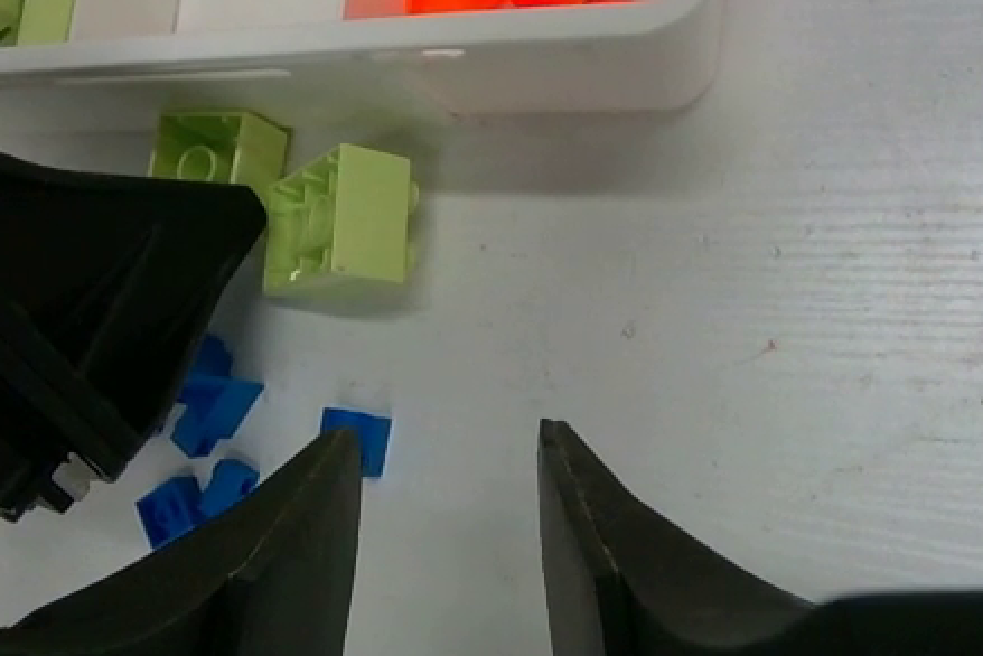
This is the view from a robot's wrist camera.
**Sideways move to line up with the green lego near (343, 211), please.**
27 millimetres to the left

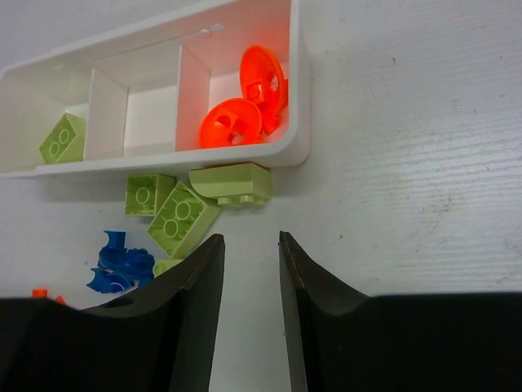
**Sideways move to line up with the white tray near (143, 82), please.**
95 millimetres to the left

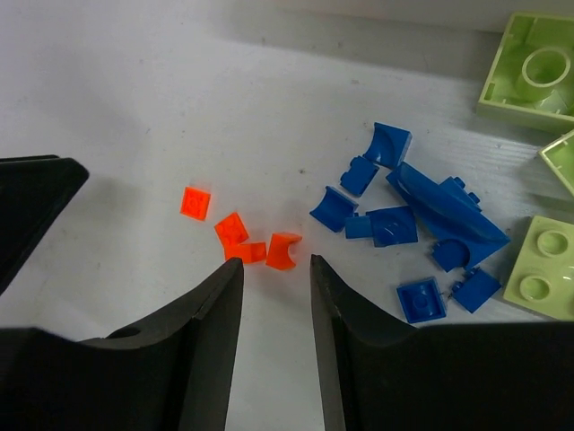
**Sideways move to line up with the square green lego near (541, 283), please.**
90 millimetres to the right

